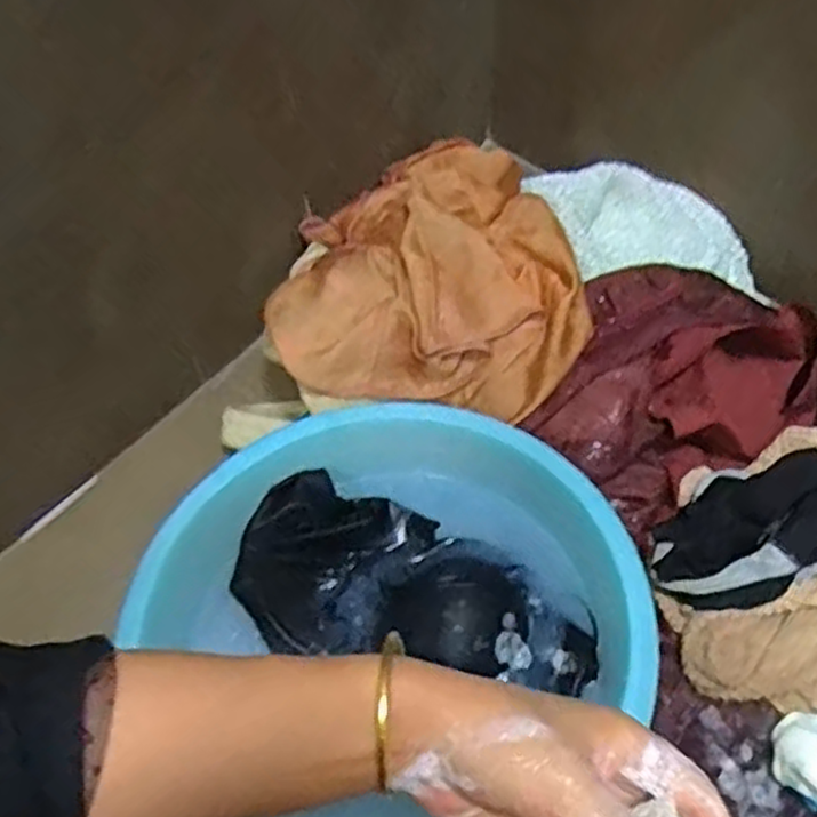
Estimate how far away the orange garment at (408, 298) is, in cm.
72.2
